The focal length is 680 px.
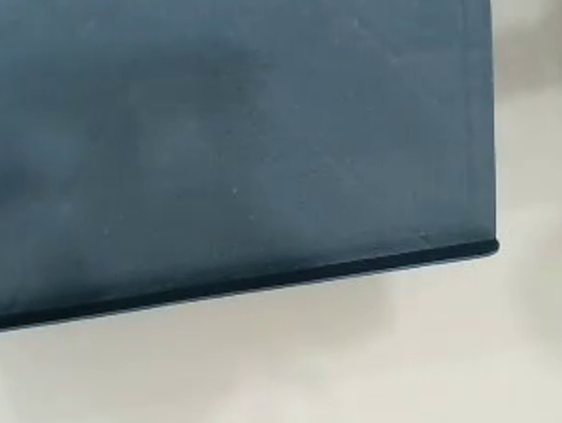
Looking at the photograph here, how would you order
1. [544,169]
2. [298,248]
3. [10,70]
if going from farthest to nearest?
[544,169], [298,248], [10,70]

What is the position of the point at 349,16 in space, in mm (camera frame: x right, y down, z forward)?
(21, -64, 216)

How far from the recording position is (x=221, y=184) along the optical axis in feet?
0.77

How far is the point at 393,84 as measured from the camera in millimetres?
225

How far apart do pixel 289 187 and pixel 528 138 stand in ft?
0.44

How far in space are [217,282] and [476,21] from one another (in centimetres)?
12.9

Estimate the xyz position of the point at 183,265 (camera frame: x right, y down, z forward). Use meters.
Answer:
(-0.035, 0.019, 0.243)

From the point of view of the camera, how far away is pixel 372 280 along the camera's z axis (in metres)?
0.31

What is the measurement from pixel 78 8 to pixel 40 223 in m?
0.08

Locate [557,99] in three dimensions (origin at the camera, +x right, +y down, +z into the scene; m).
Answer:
(0.129, -0.055, 0.302)

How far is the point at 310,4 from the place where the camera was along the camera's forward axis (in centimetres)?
21.4

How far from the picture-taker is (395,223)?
244mm

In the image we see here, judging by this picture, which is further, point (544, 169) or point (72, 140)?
point (544, 169)

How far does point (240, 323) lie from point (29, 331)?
10.2 centimetres

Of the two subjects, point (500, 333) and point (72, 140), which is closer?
point (72, 140)

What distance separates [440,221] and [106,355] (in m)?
0.17

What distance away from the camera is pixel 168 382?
1.021 ft

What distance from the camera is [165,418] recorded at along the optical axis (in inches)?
12.33

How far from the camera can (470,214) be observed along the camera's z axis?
0.24 meters

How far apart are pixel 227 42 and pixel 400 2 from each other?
0.190 feet

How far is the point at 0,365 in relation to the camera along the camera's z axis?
0.31 metres

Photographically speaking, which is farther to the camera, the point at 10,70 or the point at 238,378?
the point at 238,378

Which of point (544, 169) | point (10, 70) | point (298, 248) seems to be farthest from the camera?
point (544, 169)
